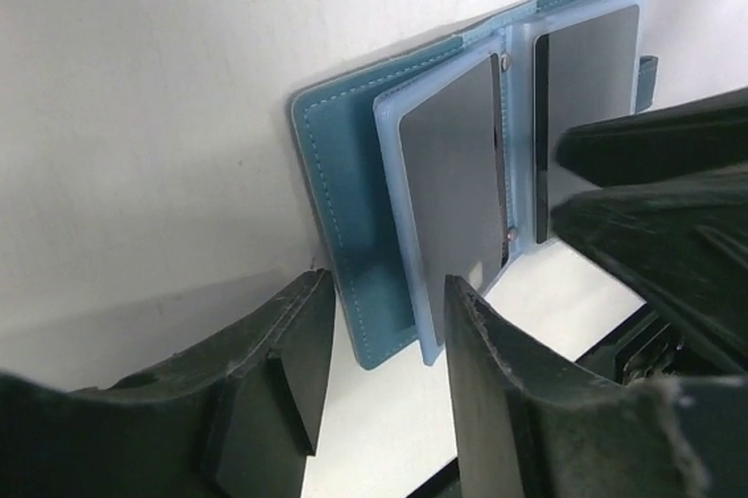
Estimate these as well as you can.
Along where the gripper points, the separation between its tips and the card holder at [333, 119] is 3 cm.
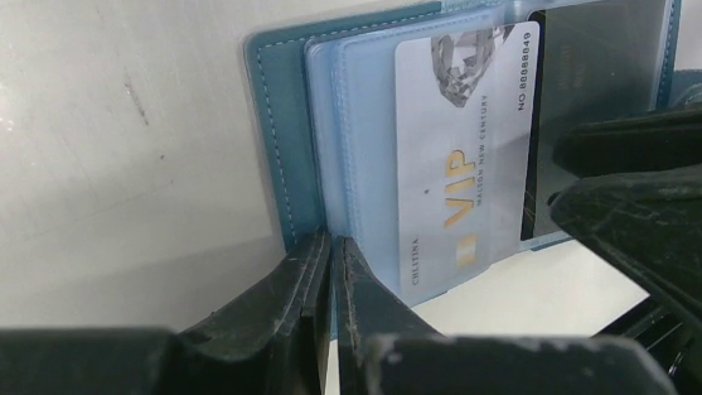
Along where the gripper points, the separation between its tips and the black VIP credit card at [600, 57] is 6 cm.
